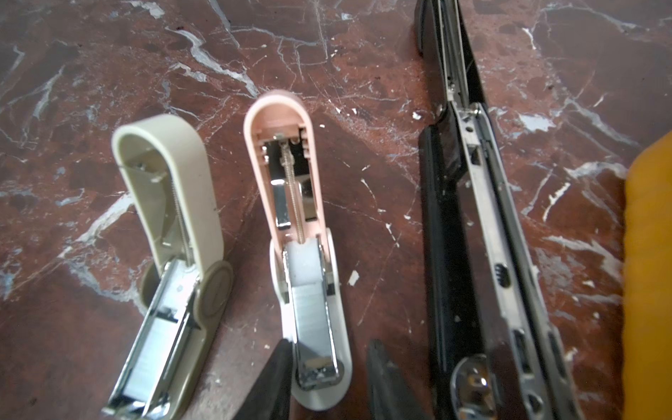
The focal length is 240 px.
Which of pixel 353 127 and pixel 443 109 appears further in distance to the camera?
pixel 353 127

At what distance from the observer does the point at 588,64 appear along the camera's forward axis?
191 mm

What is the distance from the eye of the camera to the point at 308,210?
99 mm

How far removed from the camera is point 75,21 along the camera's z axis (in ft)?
0.71

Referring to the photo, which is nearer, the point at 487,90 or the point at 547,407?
the point at 547,407

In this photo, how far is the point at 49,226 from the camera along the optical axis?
13.1cm

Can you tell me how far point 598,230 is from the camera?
0.13m

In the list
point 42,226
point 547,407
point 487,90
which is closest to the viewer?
point 547,407

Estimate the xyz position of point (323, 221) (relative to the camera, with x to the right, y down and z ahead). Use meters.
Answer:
(-0.006, 0.004, 0.098)

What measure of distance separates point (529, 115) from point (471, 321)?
0.14 m

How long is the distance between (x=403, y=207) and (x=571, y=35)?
215mm

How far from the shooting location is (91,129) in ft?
0.53

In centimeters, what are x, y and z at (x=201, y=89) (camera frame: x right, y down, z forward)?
(-10.2, -8.5, 17.9)

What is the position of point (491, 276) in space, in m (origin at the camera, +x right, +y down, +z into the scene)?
(0.057, 0.023, 0.090)

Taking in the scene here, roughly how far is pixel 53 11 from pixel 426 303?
1.314 feet

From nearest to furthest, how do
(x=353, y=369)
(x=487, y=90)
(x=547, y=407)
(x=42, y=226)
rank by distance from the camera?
(x=547, y=407), (x=353, y=369), (x=42, y=226), (x=487, y=90)

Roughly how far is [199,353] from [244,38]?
223 millimetres

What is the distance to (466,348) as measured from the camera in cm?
10.0

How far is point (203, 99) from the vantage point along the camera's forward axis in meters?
0.17

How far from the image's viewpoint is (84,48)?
19.9cm

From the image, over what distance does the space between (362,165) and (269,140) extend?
0.08 meters

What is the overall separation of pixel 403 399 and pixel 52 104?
28.1cm

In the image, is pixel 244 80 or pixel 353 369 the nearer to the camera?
pixel 353 369
